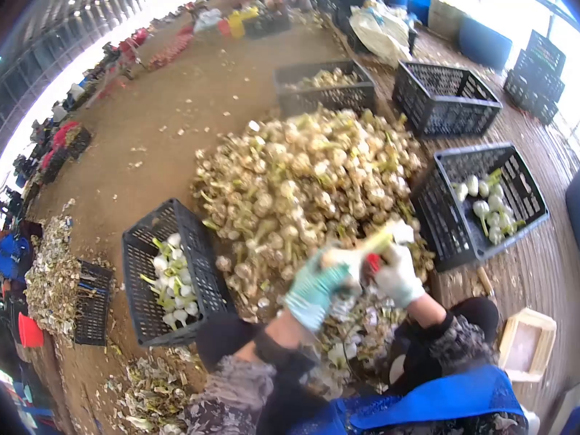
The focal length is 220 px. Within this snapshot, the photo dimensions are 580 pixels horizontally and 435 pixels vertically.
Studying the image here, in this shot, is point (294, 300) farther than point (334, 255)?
No

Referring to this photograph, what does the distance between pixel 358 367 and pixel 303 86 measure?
1.16 meters

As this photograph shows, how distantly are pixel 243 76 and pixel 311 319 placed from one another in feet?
5.18

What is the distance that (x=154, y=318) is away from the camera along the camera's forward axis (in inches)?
23.79

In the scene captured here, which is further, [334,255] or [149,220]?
[149,220]

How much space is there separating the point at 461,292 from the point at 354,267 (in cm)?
52.0

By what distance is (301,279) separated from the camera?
0.32m

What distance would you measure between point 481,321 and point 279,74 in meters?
1.31

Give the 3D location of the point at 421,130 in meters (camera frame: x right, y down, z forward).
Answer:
(0.533, -0.361, 0.749)

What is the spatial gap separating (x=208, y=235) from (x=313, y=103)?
0.73 m

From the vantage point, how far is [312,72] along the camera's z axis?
1.05m

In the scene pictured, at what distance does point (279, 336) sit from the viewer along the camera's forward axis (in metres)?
0.28

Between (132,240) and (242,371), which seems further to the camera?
(132,240)

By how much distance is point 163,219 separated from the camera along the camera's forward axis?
2.396ft

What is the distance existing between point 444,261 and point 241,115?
120.0 centimetres

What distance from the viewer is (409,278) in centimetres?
29.3

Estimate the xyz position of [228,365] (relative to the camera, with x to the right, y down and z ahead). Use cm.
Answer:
(-9.1, 21.2, 26.1)

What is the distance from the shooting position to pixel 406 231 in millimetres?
316

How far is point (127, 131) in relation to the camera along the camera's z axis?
1376mm

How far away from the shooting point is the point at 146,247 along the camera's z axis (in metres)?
0.75

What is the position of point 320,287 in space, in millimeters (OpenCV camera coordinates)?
(39, 91, 276)
